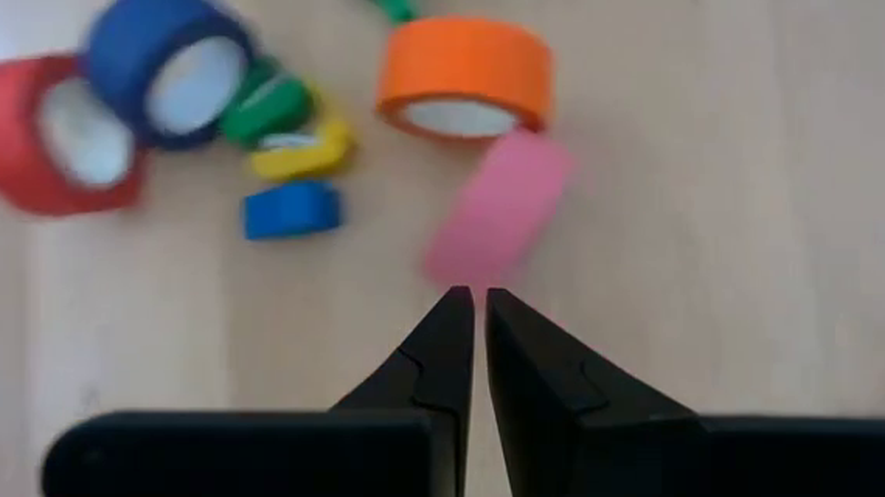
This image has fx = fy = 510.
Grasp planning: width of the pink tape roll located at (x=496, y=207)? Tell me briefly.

Approximately 2.6 centimetres.

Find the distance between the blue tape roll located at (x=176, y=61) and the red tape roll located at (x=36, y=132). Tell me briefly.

My estimate is 5.3 centimetres.

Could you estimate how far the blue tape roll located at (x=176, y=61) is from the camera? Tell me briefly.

The camera is 18.8 centimetres from the blue tape roll located at (x=176, y=61).

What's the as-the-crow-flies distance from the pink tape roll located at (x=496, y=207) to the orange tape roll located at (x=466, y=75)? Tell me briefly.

Approximately 4.3 centimetres.

